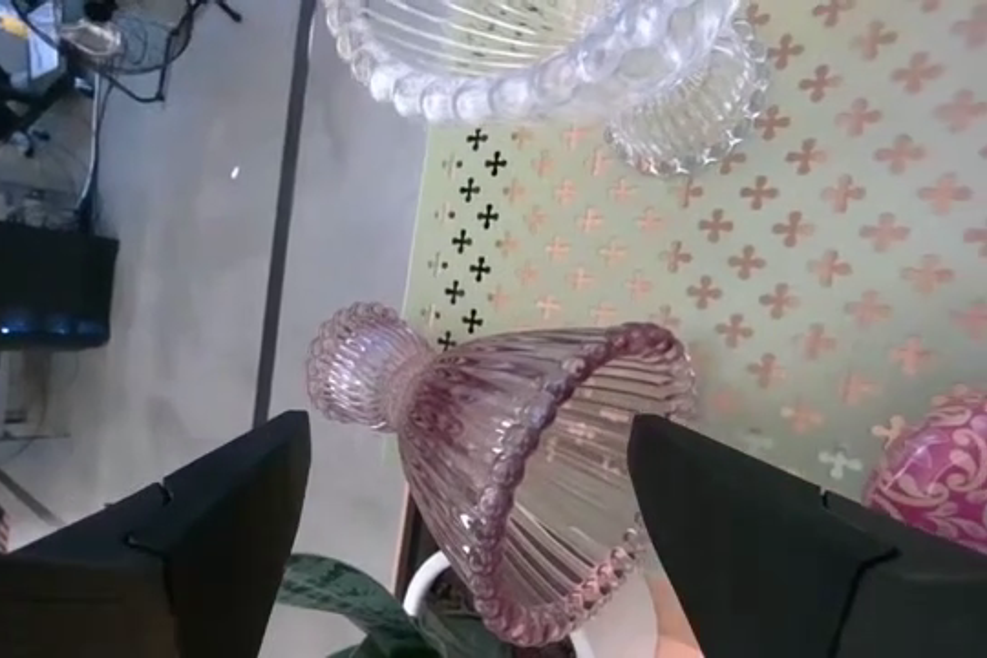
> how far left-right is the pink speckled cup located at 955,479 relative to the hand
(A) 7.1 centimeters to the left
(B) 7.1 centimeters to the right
(B) 7.1 centimeters to the right
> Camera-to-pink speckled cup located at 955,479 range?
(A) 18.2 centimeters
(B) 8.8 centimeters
(B) 8.8 centimeters
